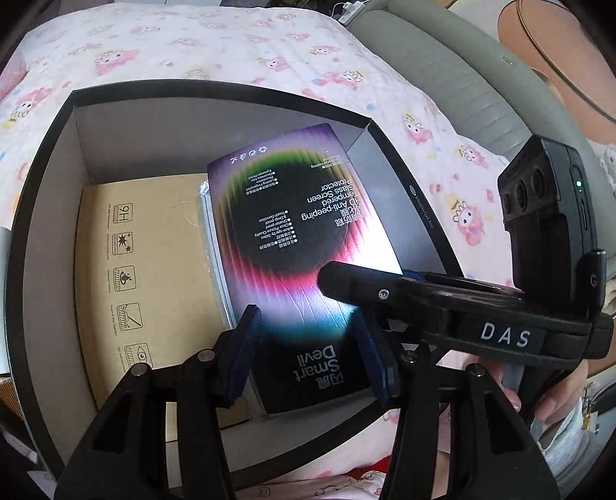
Which one is farther, camera-wise: the tan card packet seen at (154,269) or the spot at (126,365)?
Comparing the spot at (126,365) and the tan card packet seen at (154,269), the more distant object is the tan card packet seen at (154,269).
Can you see whether the spot at (307,390) or the spot at (201,185) is farther from the camera?
Of the spot at (307,390) and the spot at (201,185), the camera is farther from the spot at (201,185).
Let me know the depth of the spot at (146,226).
Measured from the camera, the spot at (146,226) is 153 mm away.
How far off is the spot at (360,142) from whoever took this picture?
The z-distance from the camera to the spot at (360,142) is 252 mm.
